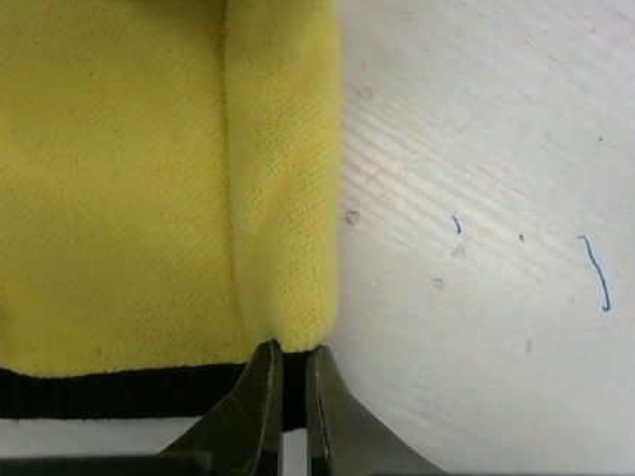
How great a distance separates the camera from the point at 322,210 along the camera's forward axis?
0.149 meters

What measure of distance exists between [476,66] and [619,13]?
0.045m

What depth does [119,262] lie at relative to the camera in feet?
0.513

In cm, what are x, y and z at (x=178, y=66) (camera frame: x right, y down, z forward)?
(-3.7, -4.5, 15.7)

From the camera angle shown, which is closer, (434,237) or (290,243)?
(290,243)

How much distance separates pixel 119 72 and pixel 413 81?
8.2 cm

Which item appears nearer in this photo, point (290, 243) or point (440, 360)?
point (290, 243)

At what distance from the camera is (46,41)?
15.5 centimetres

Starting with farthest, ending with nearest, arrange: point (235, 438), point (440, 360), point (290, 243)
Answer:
point (440, 360) → point (290, 243) → point (235, 438)

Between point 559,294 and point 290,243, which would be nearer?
point 290,243

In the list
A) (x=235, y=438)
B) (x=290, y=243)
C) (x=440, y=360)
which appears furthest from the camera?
(x=440, y=360)

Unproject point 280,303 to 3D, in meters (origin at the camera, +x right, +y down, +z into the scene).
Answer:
(-0.009, 0.016, 0.143)

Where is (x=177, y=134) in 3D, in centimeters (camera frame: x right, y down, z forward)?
(-3.8, -2.8, 15.7)

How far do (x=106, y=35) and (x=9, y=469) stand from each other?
5.75 inches

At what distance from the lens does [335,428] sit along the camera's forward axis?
0.290ft

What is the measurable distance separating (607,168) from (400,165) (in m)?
0.061

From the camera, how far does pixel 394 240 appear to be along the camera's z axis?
0.170m

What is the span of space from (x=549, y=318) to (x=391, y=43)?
93 mm

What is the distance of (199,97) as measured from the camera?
0.516 feet

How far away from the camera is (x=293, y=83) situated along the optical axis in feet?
0.490

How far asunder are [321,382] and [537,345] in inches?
3.47

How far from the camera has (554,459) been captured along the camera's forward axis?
0.561 feet

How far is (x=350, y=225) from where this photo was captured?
0.557 ft
